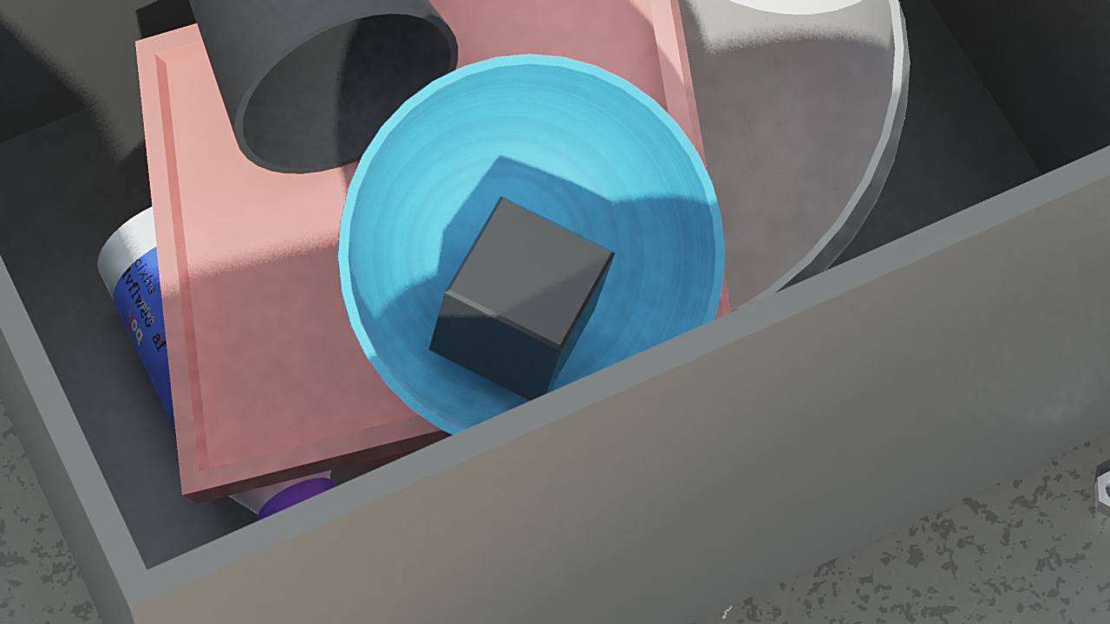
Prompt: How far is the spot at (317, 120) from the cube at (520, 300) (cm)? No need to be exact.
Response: 15 centimetres

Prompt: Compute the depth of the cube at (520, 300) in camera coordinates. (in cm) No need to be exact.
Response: 101 centimetres

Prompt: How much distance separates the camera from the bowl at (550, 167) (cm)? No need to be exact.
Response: 107 centimetres

